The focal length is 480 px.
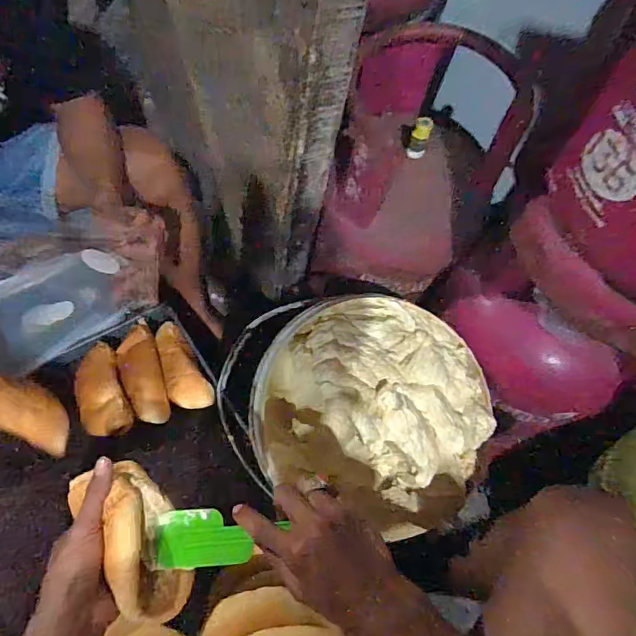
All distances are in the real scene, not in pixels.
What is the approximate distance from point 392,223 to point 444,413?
0.35 metres

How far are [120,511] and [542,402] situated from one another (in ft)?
1.81

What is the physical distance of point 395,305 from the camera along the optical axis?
24.86 inches

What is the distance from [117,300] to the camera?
29.88 inches

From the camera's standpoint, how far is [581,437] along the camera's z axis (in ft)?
2.10

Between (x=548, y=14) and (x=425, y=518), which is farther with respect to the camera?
(x=548, y=14)

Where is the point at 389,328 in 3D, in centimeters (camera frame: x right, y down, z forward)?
(8.8, 1.5, 60.7)

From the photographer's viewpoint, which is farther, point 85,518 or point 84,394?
point 84,394

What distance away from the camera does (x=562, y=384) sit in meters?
0.65

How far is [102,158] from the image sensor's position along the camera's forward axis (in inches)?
27.28

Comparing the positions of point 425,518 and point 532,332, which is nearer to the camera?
point 425,518

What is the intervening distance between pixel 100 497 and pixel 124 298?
424mm

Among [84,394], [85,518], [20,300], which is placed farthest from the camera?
[20,300]

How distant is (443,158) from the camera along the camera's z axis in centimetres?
74.2

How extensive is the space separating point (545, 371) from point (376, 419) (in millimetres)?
279

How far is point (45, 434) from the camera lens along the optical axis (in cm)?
56.6

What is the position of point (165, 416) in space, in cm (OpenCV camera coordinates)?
(-21.7, 14.0, 65.4)

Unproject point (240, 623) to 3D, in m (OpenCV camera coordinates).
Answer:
(-0.073, 0.287, 0.431)

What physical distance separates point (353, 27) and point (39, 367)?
587 mm

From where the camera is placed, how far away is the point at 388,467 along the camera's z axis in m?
0.57

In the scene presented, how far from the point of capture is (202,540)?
0.42 m

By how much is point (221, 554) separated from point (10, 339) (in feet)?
1.58

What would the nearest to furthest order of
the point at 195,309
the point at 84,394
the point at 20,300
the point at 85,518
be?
the point at 85,518 < the point at 84,394 < the point at 20,300 < the point at 195,309
